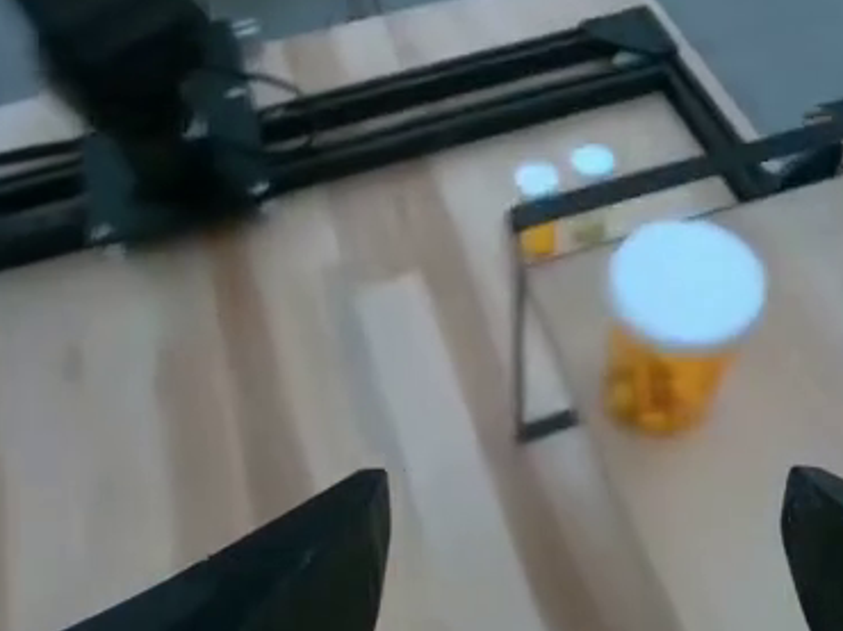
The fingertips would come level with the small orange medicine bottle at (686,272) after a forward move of 12.3 cm.
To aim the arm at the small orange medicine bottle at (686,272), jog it 3.9 cm right and 0.6 cm up.
